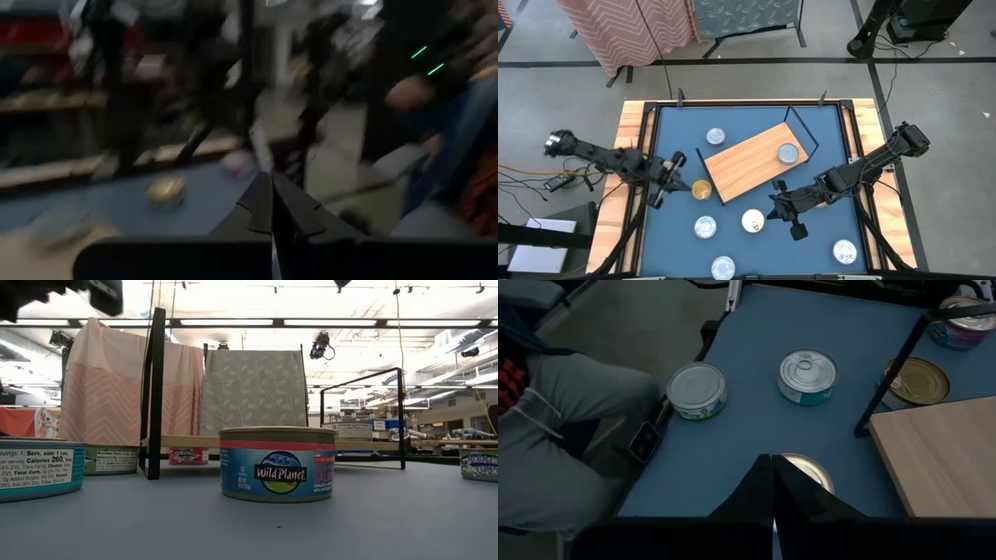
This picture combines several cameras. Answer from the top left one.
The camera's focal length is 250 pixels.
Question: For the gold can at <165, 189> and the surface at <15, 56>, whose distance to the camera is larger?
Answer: The surface at <15, 56>

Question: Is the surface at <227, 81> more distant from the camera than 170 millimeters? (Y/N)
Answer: Y

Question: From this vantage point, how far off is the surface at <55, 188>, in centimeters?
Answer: 65.5 centimeters

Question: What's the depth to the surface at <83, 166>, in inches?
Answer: 29.9 inches

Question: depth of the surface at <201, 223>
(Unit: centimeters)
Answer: 51.4 centimeters

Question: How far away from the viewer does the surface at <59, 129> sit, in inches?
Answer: 113.9 inches

